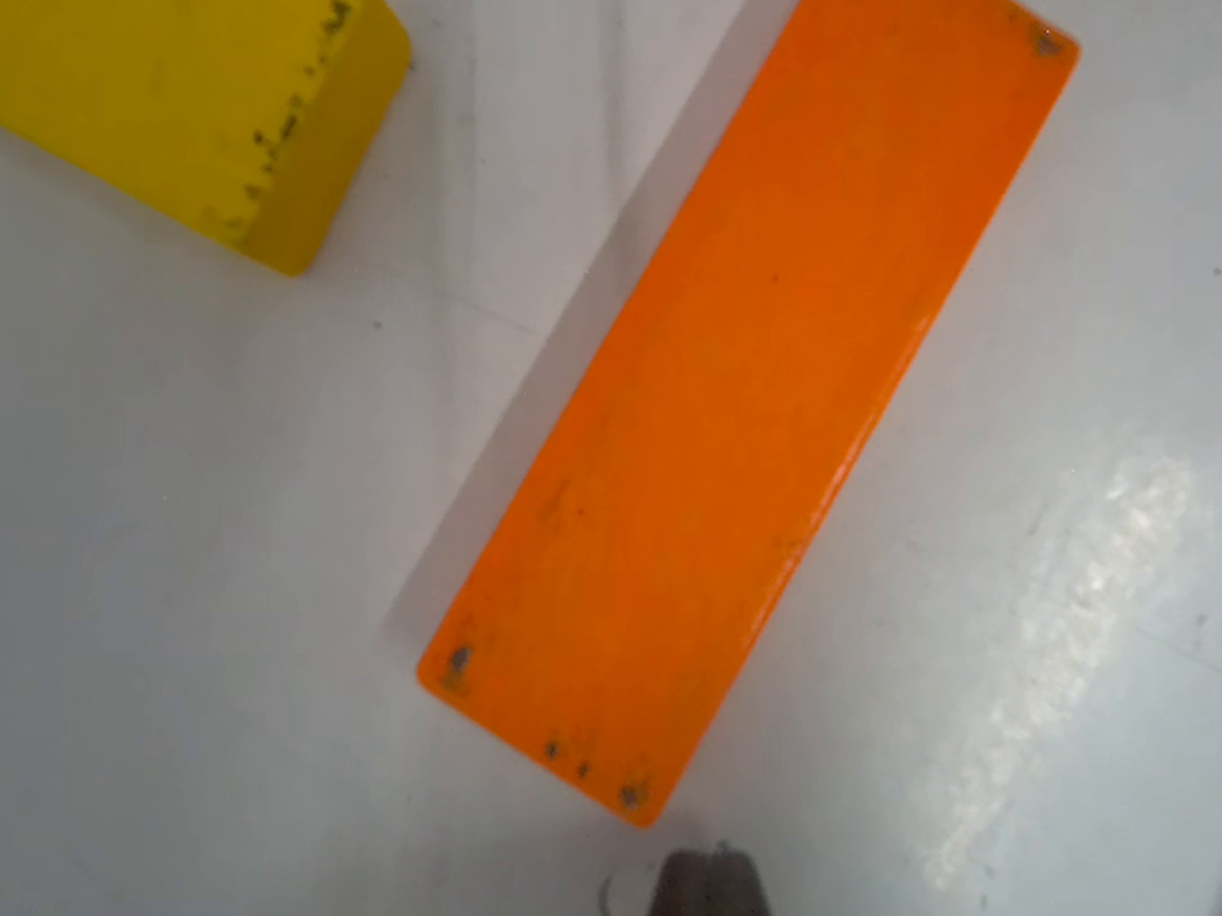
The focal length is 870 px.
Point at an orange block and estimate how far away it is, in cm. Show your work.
Position in the image: (612, 607)
Opposite edges: (631, 297), (868, 434)
Size in pixels = √((868 - 631)² + (434 - 297)²) = 274 px
True size ≈ 2.7 cm
Distance from the camera = focal length · true size / size in pixels = 870 · 2.7 / 274 = 8.6 cm
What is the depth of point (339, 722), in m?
0.099
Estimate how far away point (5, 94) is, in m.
0.086
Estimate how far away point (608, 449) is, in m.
0.088
